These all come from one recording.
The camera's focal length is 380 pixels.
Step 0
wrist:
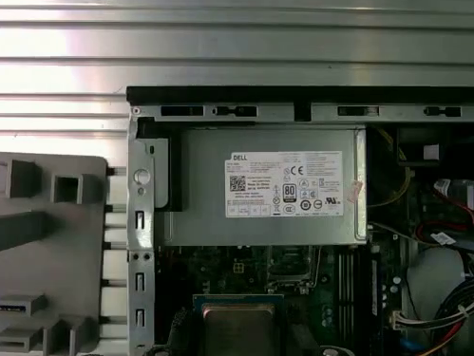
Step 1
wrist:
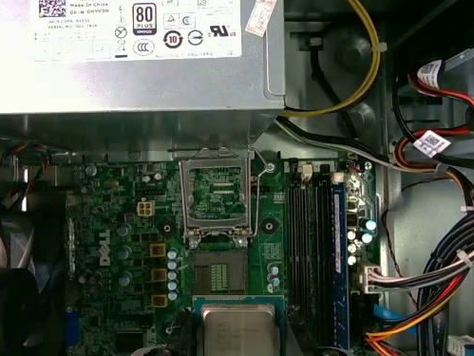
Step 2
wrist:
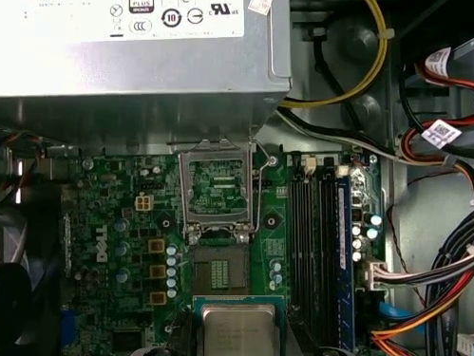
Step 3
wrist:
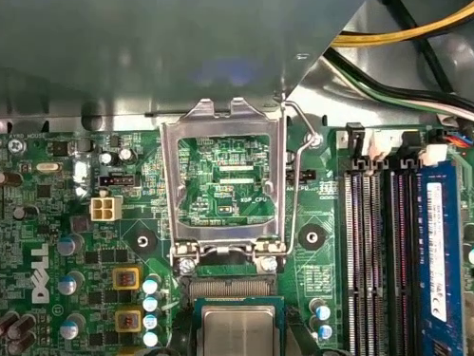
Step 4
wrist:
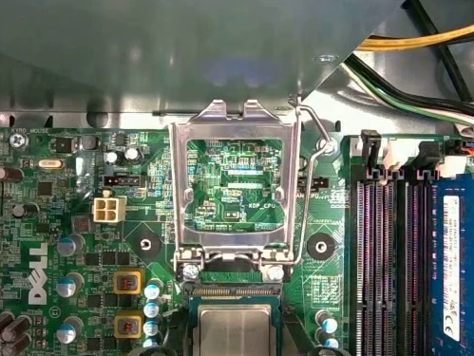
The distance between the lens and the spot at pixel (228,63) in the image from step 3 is 11cm.
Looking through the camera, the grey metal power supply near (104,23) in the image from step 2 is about 13cm away.
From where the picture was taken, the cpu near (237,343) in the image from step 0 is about 15cm away.
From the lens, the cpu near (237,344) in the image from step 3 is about 15cm away.
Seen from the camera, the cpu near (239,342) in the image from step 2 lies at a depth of 15cm.
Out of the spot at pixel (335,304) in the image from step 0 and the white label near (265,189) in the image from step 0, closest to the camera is the white label near (265,189) in the image from step 0.
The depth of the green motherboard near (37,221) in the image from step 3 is 16cm.
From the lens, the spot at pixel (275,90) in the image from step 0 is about 24cm away.
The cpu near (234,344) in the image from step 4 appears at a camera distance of 15cm.
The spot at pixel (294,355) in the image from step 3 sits 13cm from the camera.
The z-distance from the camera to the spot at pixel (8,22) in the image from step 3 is 7cm.
